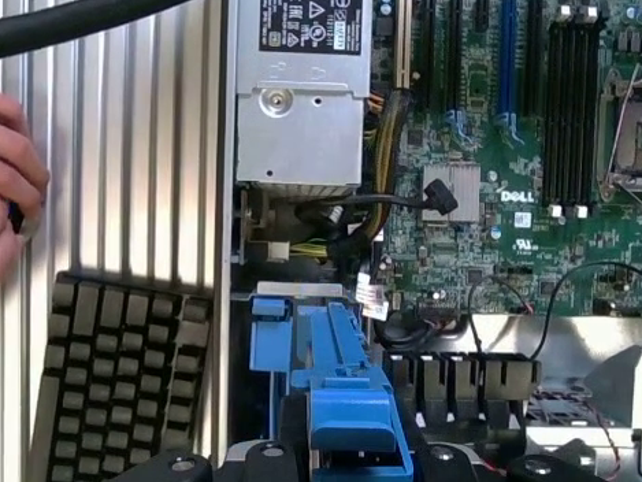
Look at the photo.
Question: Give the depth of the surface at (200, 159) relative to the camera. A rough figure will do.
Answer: Maybe 44 centimeters.

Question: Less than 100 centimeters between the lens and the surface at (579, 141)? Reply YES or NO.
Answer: YES.

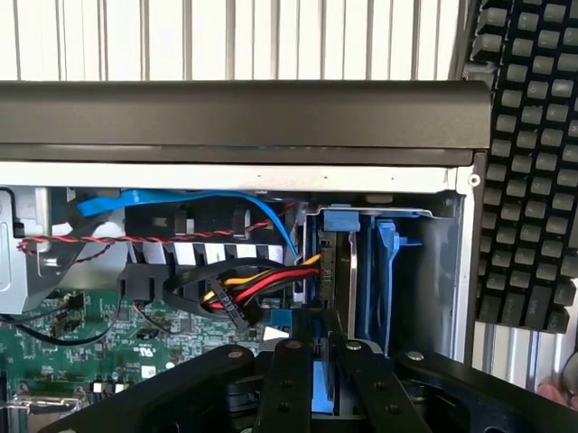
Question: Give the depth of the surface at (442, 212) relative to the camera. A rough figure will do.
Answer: Maybe 16 centimeters.

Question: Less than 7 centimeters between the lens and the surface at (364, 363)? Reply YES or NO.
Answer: NO.

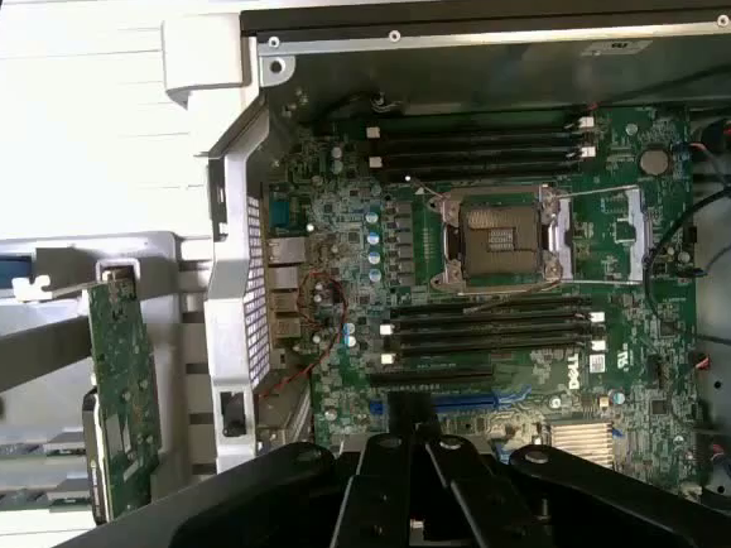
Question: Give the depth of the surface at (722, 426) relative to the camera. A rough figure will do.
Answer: Maybe 37 centimeters.

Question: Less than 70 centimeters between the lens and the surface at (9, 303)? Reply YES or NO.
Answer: YES.

